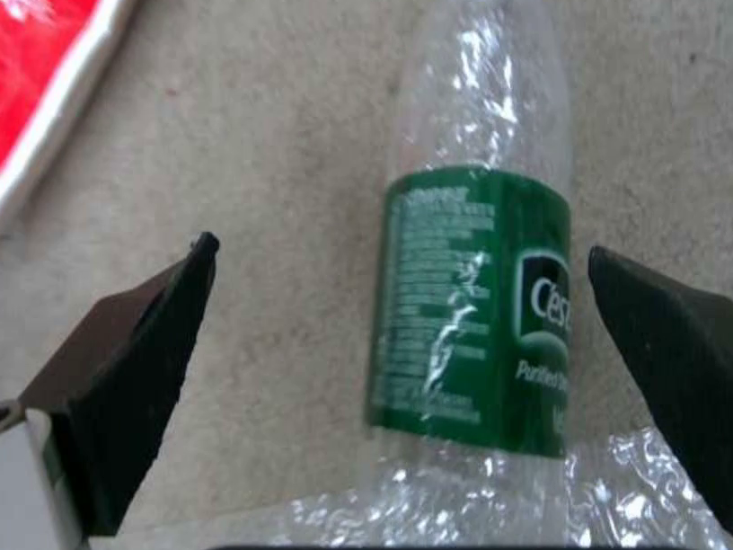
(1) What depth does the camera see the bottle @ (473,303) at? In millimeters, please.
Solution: I'd say 94 mm.
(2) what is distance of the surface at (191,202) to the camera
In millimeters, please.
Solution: 186 mm, roughly.
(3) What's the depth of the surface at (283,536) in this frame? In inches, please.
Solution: Roughly 6.3 in from the viewpoint.
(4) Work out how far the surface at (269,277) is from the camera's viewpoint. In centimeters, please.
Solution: That's 17.2 cm.
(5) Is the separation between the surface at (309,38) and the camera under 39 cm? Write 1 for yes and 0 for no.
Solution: 1
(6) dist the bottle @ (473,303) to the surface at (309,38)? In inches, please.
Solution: Around 5.0 in, point to point.
